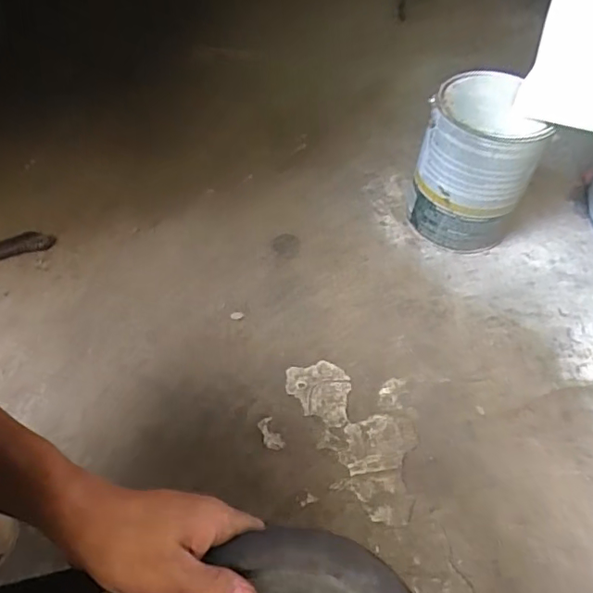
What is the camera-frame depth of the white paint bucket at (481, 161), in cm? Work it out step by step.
Edges: (515, 75), (432, 242)
Actual span parallel to the image plane ≈ 27.6 cm
Apparent span = √((515 - 432)² + (242 - 75)²) = 186 px
Focal length ≈ 520 px
Depth = focal length × actual span / apparent span = 520 × 27.6 / 186 = 77.2 cm
